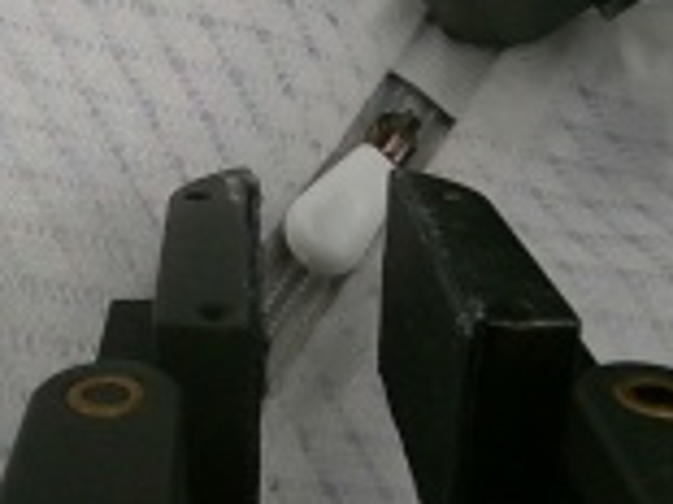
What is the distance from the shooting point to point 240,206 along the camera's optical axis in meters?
0.09

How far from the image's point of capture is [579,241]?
0.14 meters

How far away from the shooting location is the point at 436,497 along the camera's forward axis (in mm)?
80

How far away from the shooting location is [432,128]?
5.28 inches

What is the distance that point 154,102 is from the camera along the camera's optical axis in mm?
118

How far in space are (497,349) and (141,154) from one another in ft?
0.19

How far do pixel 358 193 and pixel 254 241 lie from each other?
0.02m

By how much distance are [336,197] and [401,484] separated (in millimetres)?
37

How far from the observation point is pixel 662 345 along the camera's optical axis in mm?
143

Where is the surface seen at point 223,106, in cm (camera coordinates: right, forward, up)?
(-1.5, 12.1, 1.9)

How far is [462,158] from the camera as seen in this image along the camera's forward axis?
0.14 metres

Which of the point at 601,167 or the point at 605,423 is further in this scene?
the point at 601,167

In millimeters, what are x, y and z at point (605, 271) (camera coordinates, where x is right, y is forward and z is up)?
(38, 142, -3)

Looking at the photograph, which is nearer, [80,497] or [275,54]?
[80,497]

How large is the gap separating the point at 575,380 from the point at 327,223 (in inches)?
1.57

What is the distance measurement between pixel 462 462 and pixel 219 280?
0.95 inches

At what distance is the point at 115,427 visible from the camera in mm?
65

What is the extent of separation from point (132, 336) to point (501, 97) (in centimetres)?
7.8

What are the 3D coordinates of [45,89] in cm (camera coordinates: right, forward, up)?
(-3.6, 11.2, 2.0)

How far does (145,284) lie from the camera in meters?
0.11
